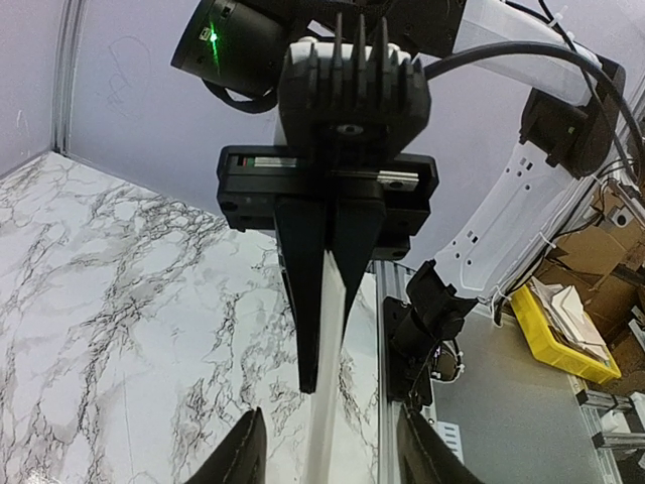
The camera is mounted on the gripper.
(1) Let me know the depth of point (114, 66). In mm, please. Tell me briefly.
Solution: About 484 millimeters.
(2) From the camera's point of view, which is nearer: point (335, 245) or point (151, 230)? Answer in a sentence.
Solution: Point (335, 245) is the nearer one.
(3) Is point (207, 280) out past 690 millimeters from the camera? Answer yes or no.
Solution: no
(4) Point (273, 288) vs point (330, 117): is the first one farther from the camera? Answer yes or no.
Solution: yes
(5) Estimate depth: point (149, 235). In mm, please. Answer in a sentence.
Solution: I'd say 465 millimeters.
